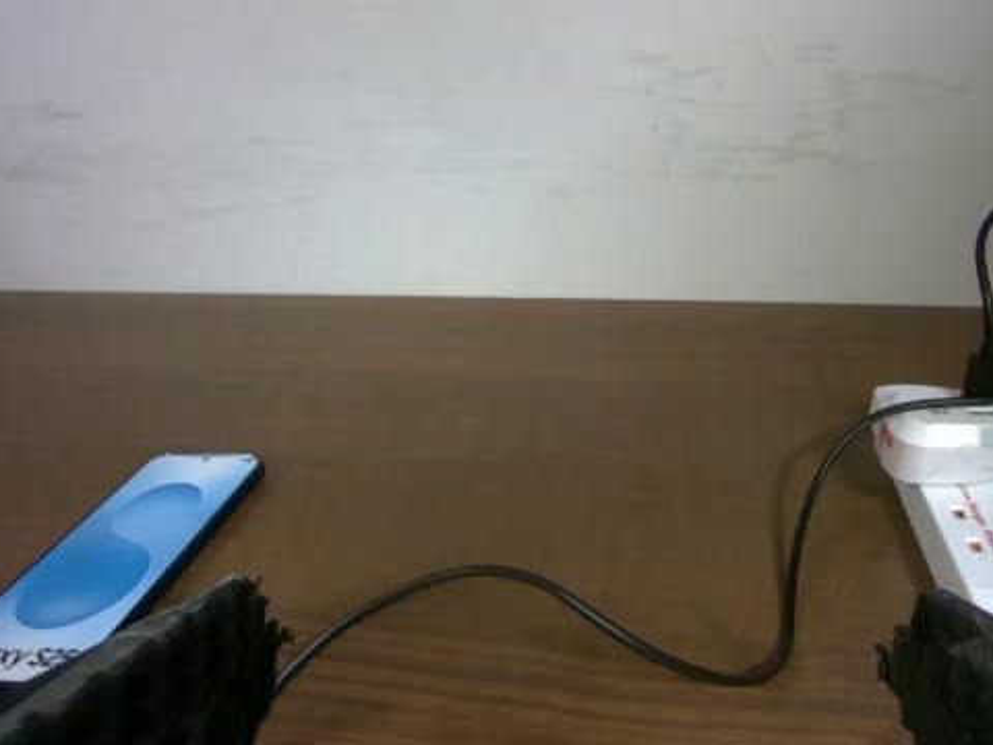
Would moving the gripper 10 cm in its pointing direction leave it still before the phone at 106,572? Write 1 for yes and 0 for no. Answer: 1
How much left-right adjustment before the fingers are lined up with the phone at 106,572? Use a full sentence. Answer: To line the gripper up with the phone at 106,572, it needs to move 23.9 cm left.
